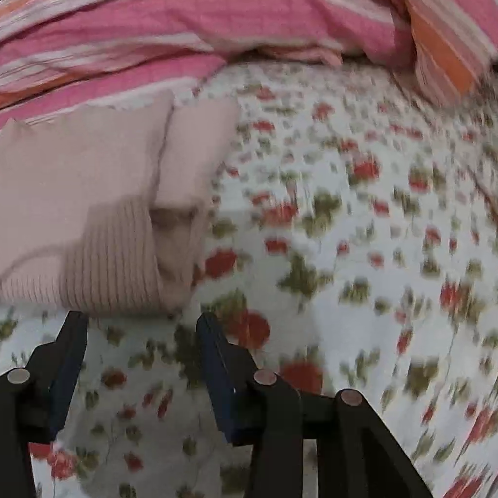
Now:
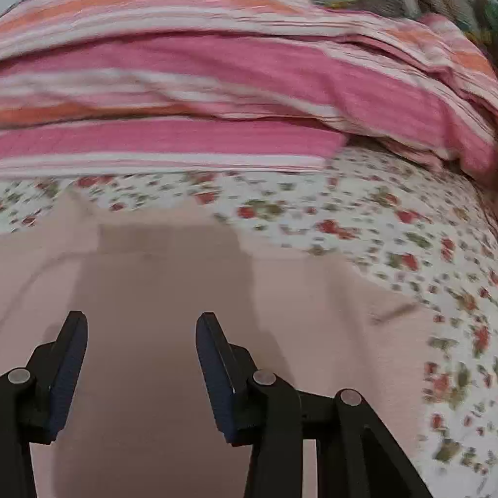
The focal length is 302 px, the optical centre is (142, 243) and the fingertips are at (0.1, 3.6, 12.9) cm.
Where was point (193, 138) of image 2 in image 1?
[86, 95]
